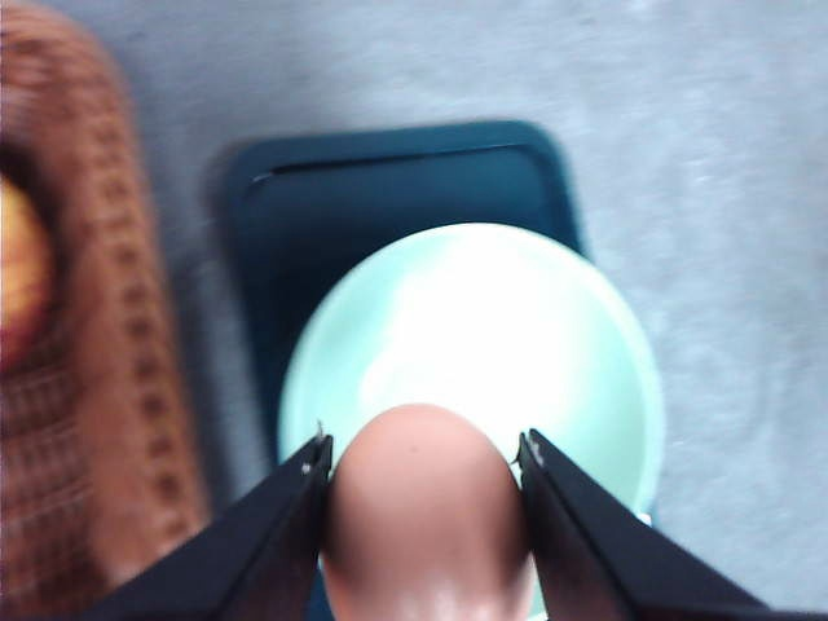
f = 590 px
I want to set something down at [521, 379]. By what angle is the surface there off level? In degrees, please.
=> 33
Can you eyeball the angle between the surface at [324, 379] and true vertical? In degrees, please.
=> 30
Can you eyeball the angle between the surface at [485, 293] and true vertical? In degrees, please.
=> 34
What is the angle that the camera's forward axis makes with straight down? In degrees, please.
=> 20
